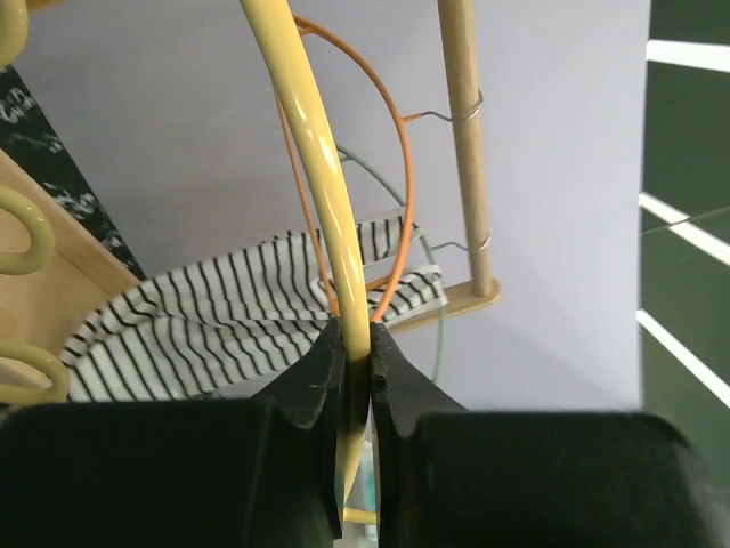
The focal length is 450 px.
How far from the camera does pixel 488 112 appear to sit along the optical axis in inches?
29.09

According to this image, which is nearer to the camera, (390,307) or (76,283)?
(390,307)

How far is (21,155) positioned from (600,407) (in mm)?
1283

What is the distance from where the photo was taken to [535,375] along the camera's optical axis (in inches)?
41.05

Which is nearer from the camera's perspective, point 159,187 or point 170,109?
point 170,109

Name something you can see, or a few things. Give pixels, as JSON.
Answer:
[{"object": "yellow hanger", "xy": [302, 137]}]

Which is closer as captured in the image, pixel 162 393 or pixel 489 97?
pixel 162 393

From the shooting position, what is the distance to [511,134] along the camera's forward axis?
2.495 feet

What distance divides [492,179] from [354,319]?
2.446 ft

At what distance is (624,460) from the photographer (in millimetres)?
32

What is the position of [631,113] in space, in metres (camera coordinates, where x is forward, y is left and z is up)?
(0.765, -0.460, 0.286)

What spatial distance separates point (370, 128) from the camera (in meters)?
0.734

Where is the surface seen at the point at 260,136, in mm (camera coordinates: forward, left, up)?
(720, 172, 230)

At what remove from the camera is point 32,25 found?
0.621 meters

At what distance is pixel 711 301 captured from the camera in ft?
6.113

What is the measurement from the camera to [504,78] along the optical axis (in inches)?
28.14

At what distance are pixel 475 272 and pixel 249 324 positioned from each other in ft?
1.049

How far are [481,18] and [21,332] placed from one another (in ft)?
2.473
